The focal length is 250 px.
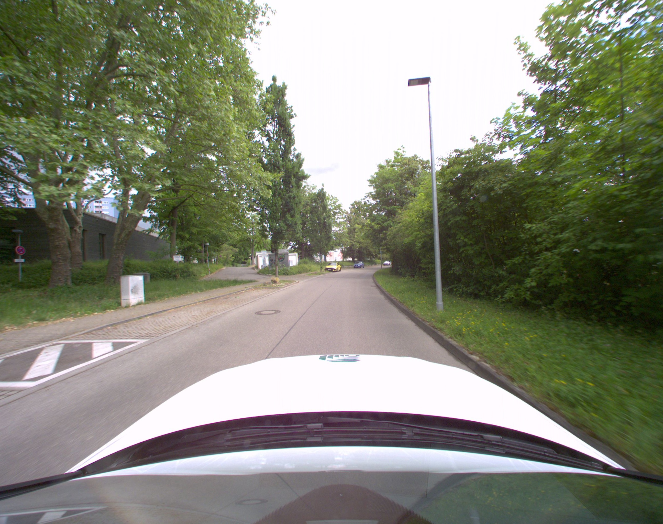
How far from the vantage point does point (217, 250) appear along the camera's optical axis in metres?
48.2

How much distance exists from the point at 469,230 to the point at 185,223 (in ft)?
113

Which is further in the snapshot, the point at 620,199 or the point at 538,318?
the point at 538,318

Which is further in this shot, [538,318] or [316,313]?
[316,313]

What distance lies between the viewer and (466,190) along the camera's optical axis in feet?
23.1

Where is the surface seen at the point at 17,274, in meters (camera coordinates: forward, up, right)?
(18.45, -1.01, -23.70)

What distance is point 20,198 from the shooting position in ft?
63.8

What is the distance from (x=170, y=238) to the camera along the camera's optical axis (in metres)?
27.3

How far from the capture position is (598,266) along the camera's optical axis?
5.14 m

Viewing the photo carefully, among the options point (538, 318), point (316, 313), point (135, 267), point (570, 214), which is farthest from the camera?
point (135, 267)

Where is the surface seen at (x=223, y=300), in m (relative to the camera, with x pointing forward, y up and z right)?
(10.40, -1.66, -4.74)

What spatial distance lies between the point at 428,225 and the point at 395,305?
3317 millimetres

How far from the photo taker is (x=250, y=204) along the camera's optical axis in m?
14.2

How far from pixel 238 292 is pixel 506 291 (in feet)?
38.2

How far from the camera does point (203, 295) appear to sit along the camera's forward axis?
1176cm

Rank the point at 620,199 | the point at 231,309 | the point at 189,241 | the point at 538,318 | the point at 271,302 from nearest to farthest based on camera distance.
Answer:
the point at 620,199, the point at 538,318, the point at 231,309, the point at 271,302, the point at 189,241

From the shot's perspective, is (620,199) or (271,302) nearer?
(620,199)

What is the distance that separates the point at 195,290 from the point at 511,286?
13662 millimetres

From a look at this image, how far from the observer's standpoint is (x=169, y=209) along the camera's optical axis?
86.5 feet

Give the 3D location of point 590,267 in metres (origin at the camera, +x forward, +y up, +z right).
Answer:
(5.24, -0.15, 5.38)

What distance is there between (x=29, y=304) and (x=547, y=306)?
45.4 ft

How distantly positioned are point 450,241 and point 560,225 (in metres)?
3.79

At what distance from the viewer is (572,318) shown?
16.2ft
